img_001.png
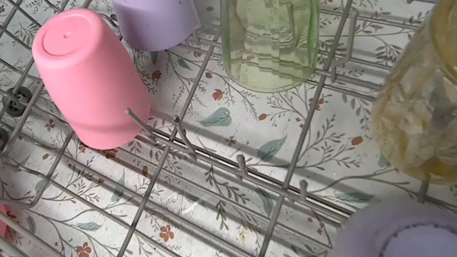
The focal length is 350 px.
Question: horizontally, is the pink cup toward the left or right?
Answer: Left

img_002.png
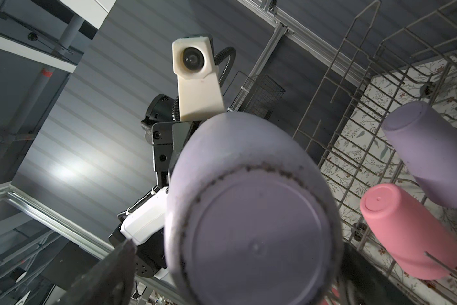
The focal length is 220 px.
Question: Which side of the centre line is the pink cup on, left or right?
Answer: Right

